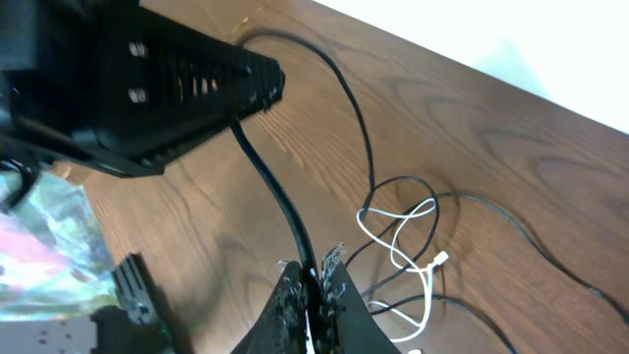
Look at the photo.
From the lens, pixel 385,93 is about 63 cm away.
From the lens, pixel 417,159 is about 55 cm away.
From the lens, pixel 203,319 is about 58 cm away.
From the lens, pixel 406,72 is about 64 cm away.
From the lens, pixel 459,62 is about 60 cm away.
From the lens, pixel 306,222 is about 58 cm away.
